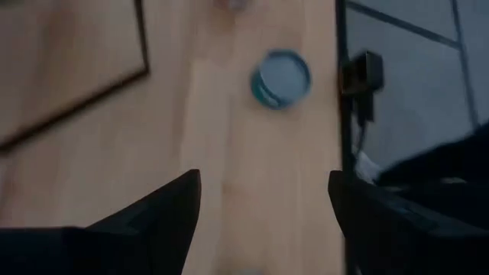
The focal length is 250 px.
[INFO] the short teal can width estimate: 6.9cm
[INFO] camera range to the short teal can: 27.6cm
